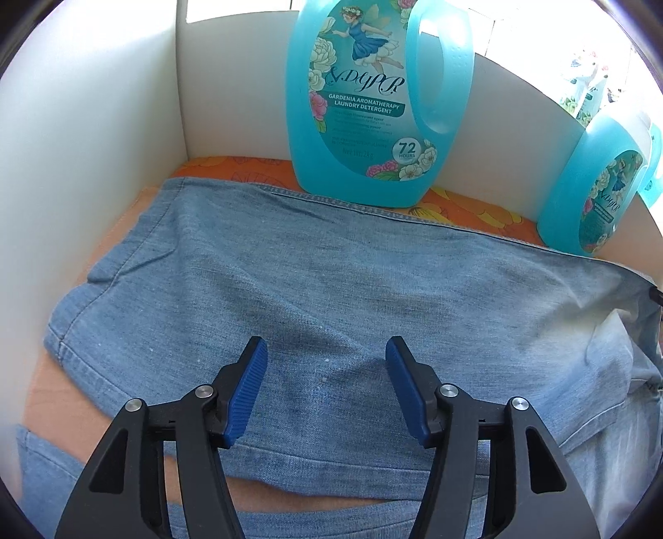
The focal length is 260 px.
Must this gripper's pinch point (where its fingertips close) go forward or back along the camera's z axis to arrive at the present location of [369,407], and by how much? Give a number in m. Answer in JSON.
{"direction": "back", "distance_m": 0.023}

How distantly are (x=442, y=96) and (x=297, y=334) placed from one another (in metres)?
0.222

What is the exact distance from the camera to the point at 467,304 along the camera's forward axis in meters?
0.153

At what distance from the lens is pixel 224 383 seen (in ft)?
0.248

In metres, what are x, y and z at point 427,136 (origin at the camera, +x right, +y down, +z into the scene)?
(0.085, -0.116, 0.180)

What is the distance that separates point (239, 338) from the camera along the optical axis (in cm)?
12.0

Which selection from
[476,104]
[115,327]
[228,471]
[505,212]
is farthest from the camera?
[505,212]

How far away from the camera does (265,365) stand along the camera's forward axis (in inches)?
4.29

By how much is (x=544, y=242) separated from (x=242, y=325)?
36.2 centimetres

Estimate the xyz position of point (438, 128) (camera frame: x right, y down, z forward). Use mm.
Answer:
(96, -126, 179)

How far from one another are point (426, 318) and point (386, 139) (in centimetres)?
14.1

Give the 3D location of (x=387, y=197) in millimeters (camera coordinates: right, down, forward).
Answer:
(56, -72, 226)

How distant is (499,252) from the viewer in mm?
189

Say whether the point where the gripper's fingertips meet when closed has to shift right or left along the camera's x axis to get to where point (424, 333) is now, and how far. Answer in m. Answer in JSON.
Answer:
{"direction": "right", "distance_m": 0.057}

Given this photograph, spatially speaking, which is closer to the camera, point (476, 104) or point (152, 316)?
point (152, 316)

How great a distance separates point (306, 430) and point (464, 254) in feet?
0.556

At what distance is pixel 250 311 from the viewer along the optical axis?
12.8cm

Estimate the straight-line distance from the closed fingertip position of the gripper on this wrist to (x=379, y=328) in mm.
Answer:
31

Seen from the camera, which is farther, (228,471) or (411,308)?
(411,308)

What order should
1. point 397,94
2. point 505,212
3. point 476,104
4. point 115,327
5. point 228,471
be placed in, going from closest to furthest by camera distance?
point 228,471 < point 115,327 < point 397,94 < point 476,104 < point 505,212

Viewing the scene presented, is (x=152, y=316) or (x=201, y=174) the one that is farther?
(x=201, y=174)

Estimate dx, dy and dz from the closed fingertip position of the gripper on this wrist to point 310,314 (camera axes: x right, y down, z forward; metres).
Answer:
(-0.009, -0.013, 0.007)

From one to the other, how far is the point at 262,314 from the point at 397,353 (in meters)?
0.070

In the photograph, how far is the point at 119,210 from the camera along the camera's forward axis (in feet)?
0.623

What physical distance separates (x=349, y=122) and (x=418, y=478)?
0.236 meters

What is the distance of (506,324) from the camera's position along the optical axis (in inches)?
5.70

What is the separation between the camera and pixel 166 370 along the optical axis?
0.105m
